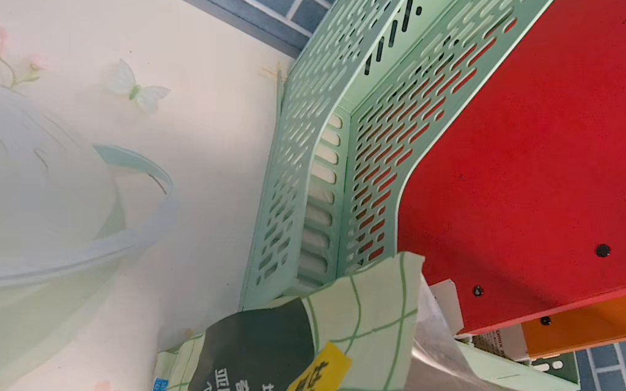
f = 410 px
Query: Estimate how far from the lens the surface at (433, 265) is.
Options: 0.325 meters | 0.219 meters
Result: 0.325 meters
Query: Need depth of the surface at (149, 64) from the camera.
Options: 0.377 meters | 1.395 meters | 0.725 meters
Result: 0.377 meters
Query: What's the distance to the surface at (283, 136) from the camera position?
Options: 0.200 meters | 0.732 meters | 0.382 meters | 0.104 meters
Result: 0.382 meters
Query: So how far away from us is the surface at (51, 303) in this picture?
Options: 0.265 meters | 0.181 meters
Result: 0.265 meters
